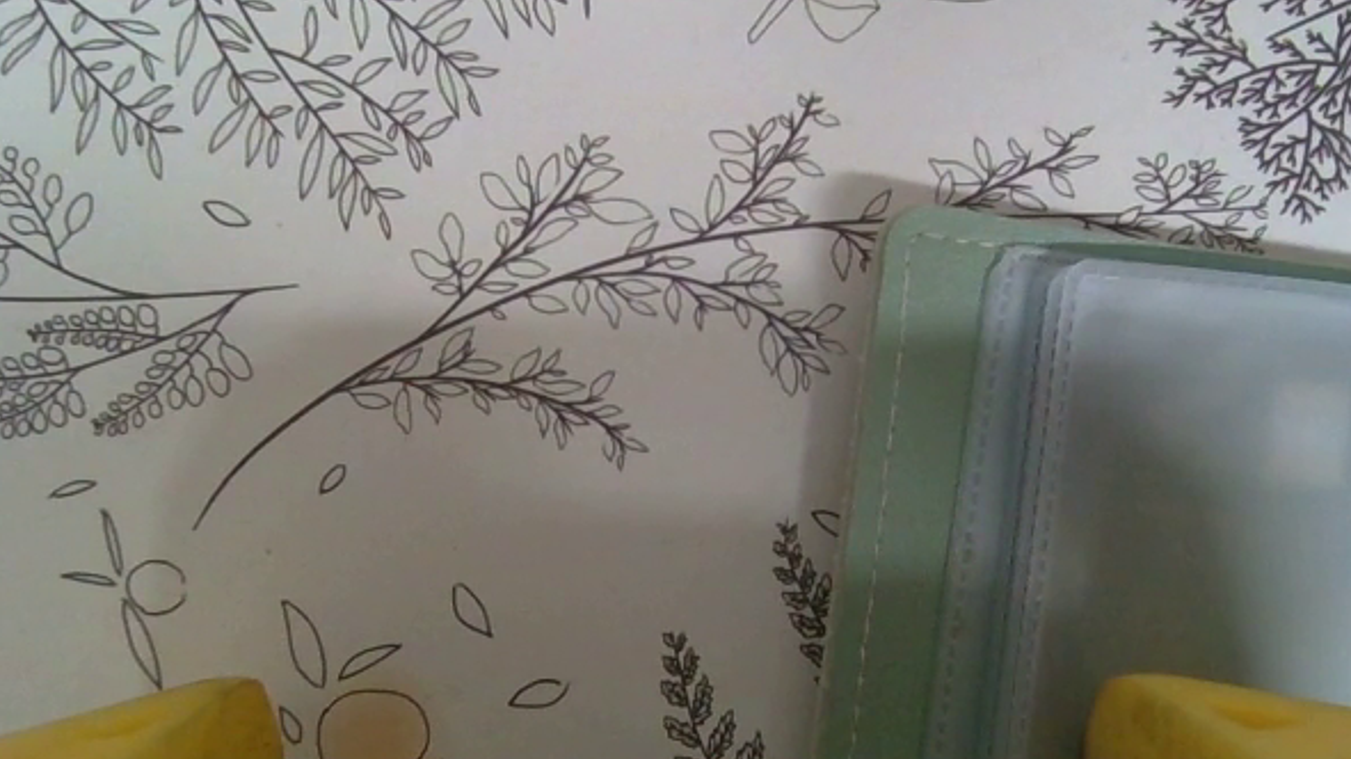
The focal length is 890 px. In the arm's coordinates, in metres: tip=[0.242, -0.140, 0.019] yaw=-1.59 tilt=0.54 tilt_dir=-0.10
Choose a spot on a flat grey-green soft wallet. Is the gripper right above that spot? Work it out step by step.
Flat grey-green soft wallet: pixel (876, 590)
Going straight down, the gripper lands at: (713, 693)
Error right in the picture ≈ 0.018 m
Error up in the picture ≈ 0.011 m
Picture right, in the arm's axes = (cos(yaw), sin(yaw)) = (cos(-1.59), sin(-1.59)) = (-0.019, -1.000)
Picture up, in the arm's axes = (-sin(yaw), cos(yaw)) = (1.000, -0.019)
Move = error right · picture right + error up · picture up = 0.018 · (-0.019, -1.000) + 0.011 · (1.000, -0.019) = (0.011, -0.018) m
Goal = tip + move = (0.242, -0.140) + (0.011, -0.018) = (0.253, -0.158) m
Distance to move = √(0.011² + (-0.018)²) = 0.021 m
Lined up (within 0.02 m)? 0.021 ≥ 0.02, so no
